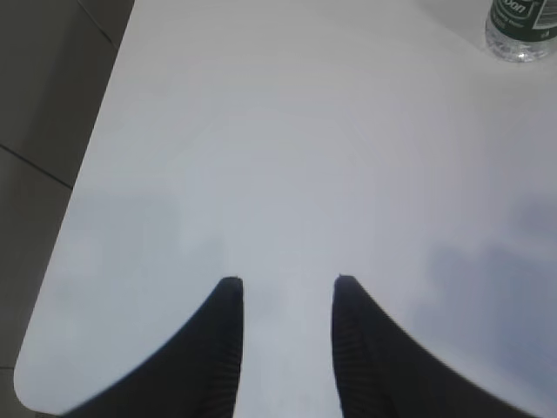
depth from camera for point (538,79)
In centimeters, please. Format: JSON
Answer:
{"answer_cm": 35.0}
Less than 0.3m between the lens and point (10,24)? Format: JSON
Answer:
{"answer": false}
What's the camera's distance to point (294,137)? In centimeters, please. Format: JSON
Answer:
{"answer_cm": 37.7}
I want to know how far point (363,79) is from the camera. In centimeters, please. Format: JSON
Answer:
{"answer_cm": 38.4}
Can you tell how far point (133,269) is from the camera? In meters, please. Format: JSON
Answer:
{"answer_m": 0.362}
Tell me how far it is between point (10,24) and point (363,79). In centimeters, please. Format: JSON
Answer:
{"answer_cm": 74.5}
